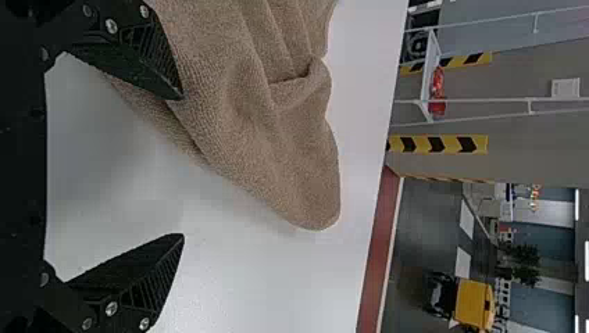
Report the depth value at pixel (135, 236). Measure in cm. Answer in JSON. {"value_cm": 20.0}
how far away is pixel (318, 304) from the towel at pixel (263, 131)
Measure in cm. Answer in JSON. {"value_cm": 24.5}
From where the camera stands, is the towel at pixel (263, 131) or pixel (473, 57) closer? Answer in JSON. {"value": "towel at pixel (263, 131)"}
Give the depth of pixel (90, 226) relative to the camera. Measure in cm. Answer in JSON. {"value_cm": 17.9}
Estimate the camera's range to pixel (318, 304). Measure in cm. Answer in JSON. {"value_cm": 38.4}
